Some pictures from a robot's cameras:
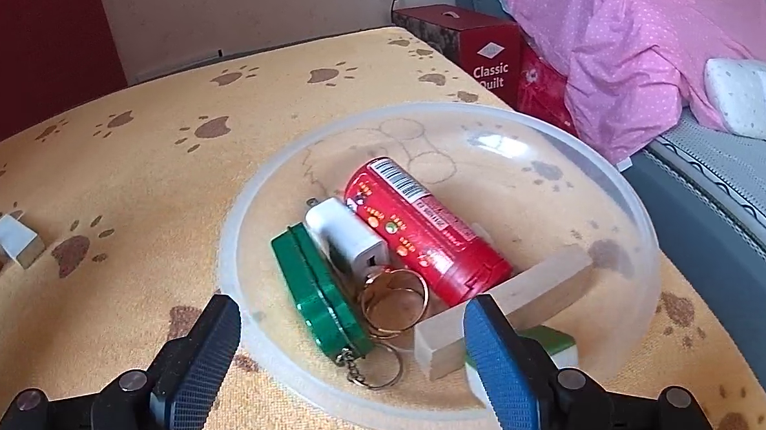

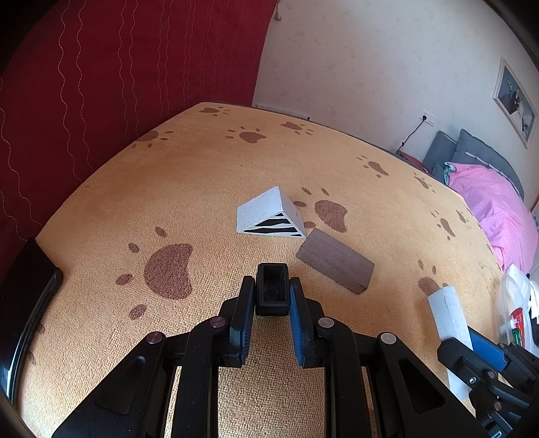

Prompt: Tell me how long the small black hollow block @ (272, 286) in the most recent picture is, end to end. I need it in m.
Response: approx. 0.030 meters

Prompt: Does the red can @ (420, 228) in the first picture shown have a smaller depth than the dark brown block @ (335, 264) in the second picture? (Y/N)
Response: N

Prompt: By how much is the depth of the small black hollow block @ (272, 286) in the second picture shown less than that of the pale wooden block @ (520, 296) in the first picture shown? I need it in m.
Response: 0.035 meters

